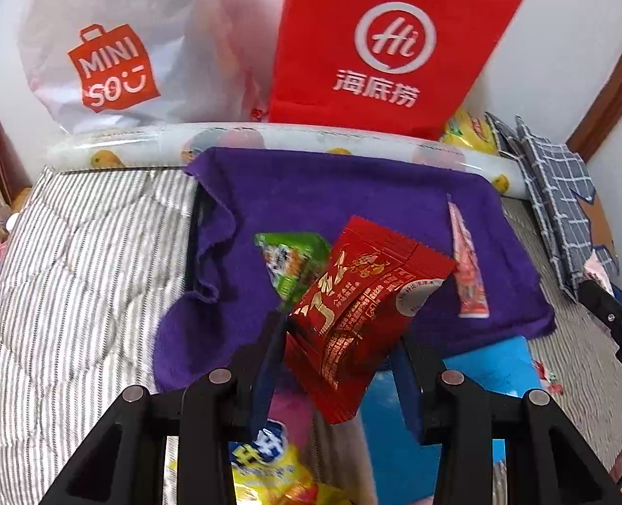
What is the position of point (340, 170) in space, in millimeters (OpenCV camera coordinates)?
(29, -85, 296)

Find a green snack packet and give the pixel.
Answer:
(290,261)

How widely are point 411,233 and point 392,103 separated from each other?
15.6 centimetres

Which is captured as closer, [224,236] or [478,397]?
[478,397]

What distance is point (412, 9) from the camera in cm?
20.7

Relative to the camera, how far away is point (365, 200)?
0.996 ft

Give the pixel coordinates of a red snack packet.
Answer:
[359, 317]

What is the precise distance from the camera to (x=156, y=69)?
208mm

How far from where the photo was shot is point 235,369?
0.264 feet

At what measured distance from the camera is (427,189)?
0.325 m

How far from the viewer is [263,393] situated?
79mm

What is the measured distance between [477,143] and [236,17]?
390mm

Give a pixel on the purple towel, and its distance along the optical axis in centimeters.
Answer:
(330,196), 29.8 centimeters

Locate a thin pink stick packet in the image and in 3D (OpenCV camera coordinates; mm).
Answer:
(466, 273), at (149, 21, 258)

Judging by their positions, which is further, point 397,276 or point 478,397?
point 397,276

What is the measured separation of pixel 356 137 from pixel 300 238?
153 mm

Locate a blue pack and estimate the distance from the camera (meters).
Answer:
[395, 455], 0.128 meters

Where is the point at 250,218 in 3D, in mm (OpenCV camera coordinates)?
(-55, -30, 264)

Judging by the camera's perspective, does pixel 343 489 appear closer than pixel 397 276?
No

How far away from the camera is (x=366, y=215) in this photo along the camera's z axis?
295 mm

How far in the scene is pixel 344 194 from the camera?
0.303m

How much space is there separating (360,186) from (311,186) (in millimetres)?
53

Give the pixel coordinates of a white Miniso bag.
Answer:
(113, 31)
